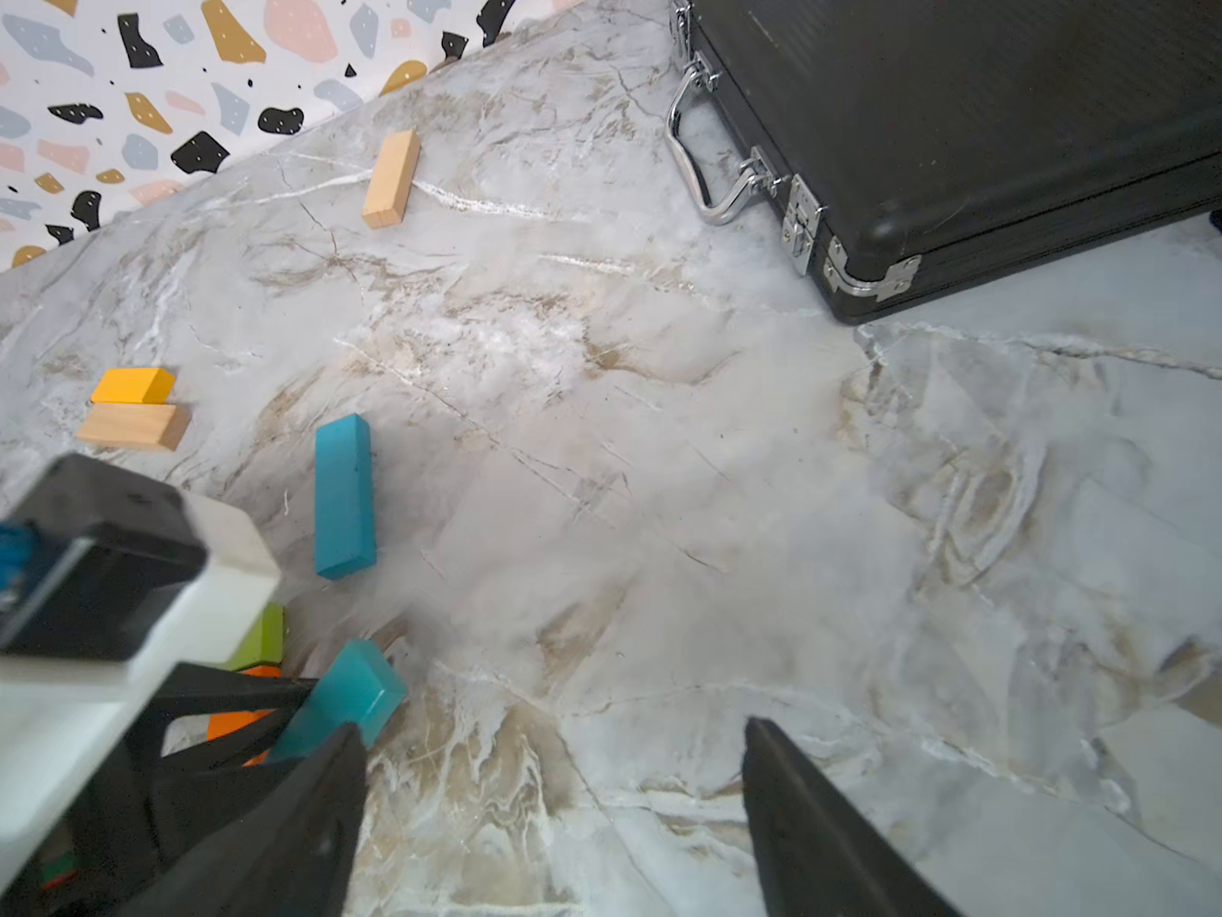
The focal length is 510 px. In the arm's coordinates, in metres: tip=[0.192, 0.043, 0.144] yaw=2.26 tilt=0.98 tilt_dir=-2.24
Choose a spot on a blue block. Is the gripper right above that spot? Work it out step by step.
Blue block: pixel (345, 549)
Going straight down, the gripper lands at: (656, 747)
Offset right in the picture: about -0.157 m
Offset up in the picture: about 0.086 m
Picture right, in the arm's axes = (cos(yaw), sin(yaw)) = (cos(2.26), sin(2.26)) = (-0.636, 0.772)
Picture up, in the arm's axes = (-sin(yaw), cos(yaw)) = (-0.772, -0.636)
Move = offset right * picture right + offset up * picture up = -0.157 * (-0.636, 0.772) + 0.086 * (-0.772, -0.636) = (0.033, -0.176) m
New position = tip + move = (0.192, 0.043) + (0.033, -0.176) = (0.225, -0.133) m
Distance to move = sqrt(0.033^2 + (-0.176)^2) = 0.179 m
Lined up (within 0.02 m)? 0.179 >= 0.02, so no
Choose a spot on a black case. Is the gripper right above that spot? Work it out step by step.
Black case: pixel (966, 138)
Going straight down, the gripper lands at: (656, 747)
Offset right in the picture: about 0.152 m
Offset up in the picture: about 0.208 m
Picture right, in the arm's axes = (cos(yaw), sin(yaw)) = (cos(2.26), sin(2.26)) = (-0.636, 0.772)
Picture up, in the arm's axes = (-sin(yaw), cos(yaw)) = (-0.772, -0.636)
Move = offset right * picture right + offset up * picture up = 0.152 * (-0.636, 0.772) + 0.208 * (-0.772, -0.636) = (-0.257, -0.015) m
New position = tip + move = (0.192, 0.043) + (-0.257, -0.015) = (-0.065, 0.028) m
Distance to move = sqrt((-0.257)^2 + (-0.015)^2) = 0.257 m
Lined up (within 0.02 m)? 0.257 >= 0.02, so no
